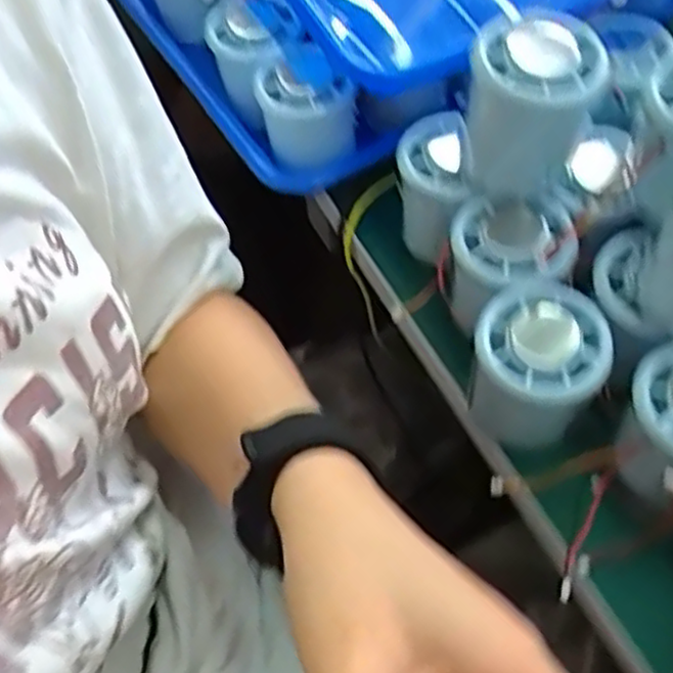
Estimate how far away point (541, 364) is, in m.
0.309
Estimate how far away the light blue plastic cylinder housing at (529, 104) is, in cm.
33.3
